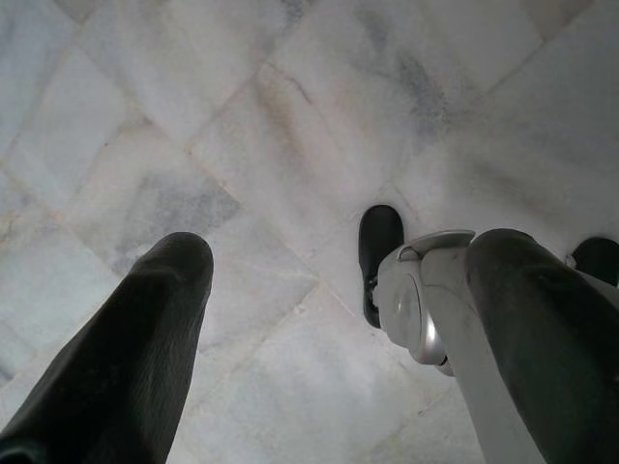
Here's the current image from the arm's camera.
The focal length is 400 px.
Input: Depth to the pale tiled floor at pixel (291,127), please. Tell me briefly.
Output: Estimated at 58.2 cm.
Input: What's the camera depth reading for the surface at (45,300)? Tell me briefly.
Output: Close to 65.4 cm.
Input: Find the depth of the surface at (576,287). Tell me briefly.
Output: 7.1 cm.
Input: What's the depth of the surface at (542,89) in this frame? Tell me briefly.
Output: Roughly 54.0 cm from the viewpoint.
